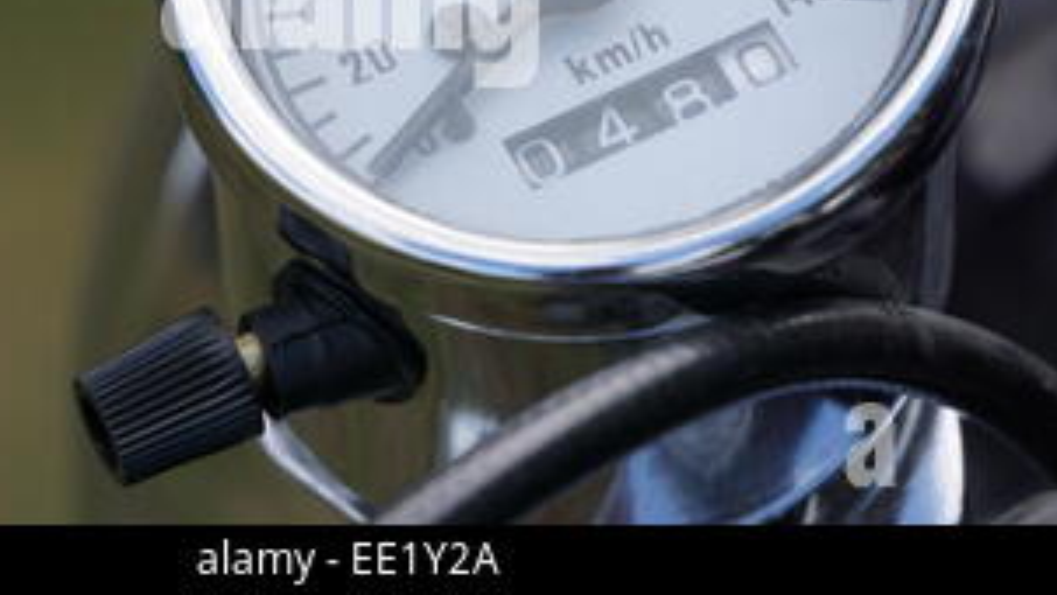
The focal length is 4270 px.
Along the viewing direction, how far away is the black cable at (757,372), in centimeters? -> 32.8
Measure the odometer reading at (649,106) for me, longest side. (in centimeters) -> 2.4
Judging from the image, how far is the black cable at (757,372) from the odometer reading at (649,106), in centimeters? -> 3.1
